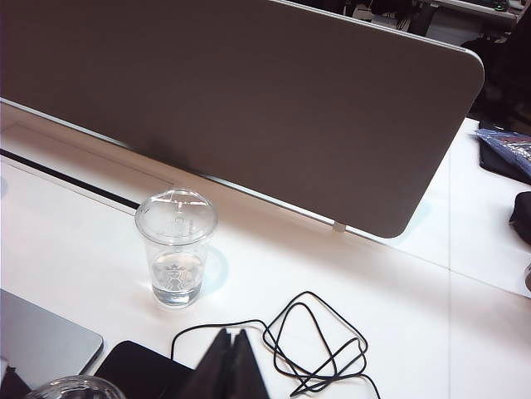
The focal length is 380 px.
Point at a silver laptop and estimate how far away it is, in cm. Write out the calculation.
Position in the image: (48, 348)
Edge pixels: (22, 380), (53, 314)
Span in pixels = √((53 − 22)² + (380 − 314)²) = 73 px
Actual span ≈ 7.9 cm
Depth = focal length × actual span ÷ span in pixels = 380 × 7.9 ÷ 73 = 41.1 cm
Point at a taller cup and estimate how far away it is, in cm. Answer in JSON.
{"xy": [176, 220], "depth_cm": 44.2}
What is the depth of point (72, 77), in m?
0.70
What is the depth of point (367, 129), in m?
0.55
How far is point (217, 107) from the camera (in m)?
0.62
